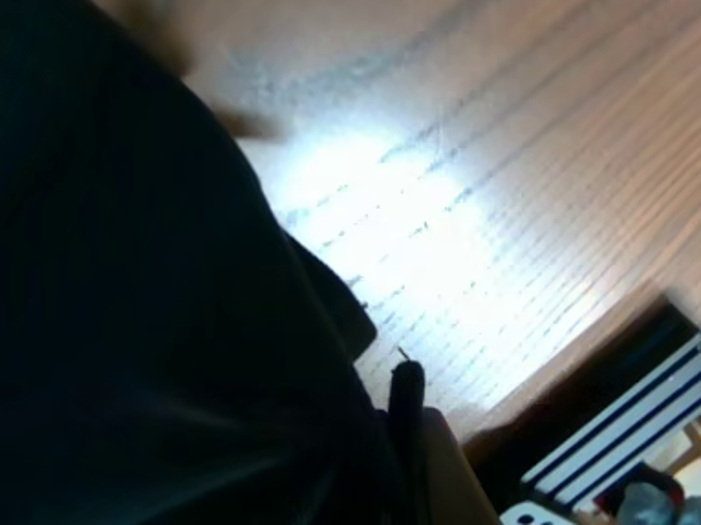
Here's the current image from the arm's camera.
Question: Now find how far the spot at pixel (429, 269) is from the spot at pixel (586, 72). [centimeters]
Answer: 8.2

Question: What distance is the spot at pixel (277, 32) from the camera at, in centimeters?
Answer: 14.8

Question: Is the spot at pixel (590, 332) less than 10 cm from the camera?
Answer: no

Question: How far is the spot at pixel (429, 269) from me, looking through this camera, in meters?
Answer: 0.205

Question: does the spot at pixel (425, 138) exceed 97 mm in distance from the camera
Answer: yes

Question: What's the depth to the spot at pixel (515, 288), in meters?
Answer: 0.221

